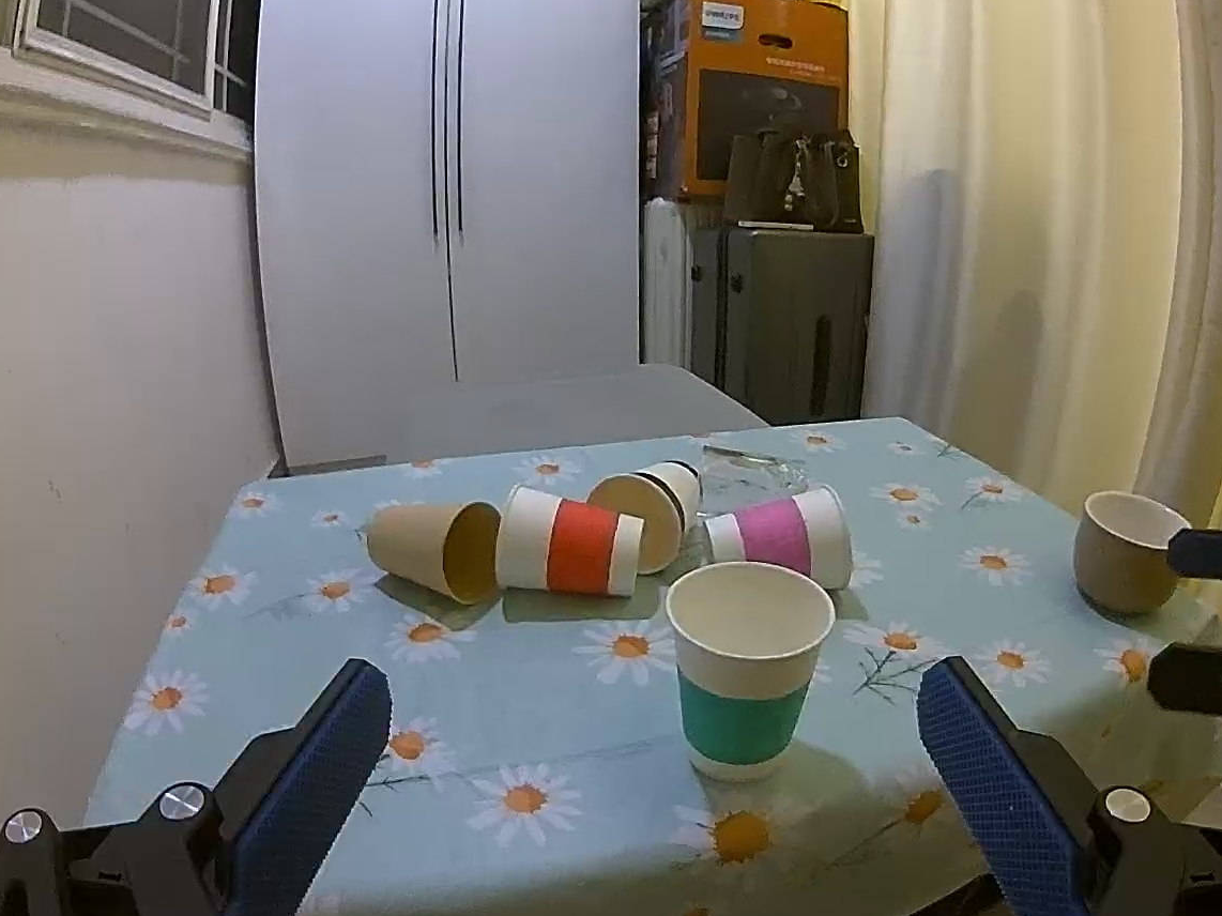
For the green-banded cup at [747, 671], the width is 6.2 centimeters.
Looking at the green-banded cup at [747, 671] and the red-banded cup at [570, 540], the one further back is the red-banded cup.
From the viewpoint of this photo, the table at [547, 848] is 26.0 centimeters away.
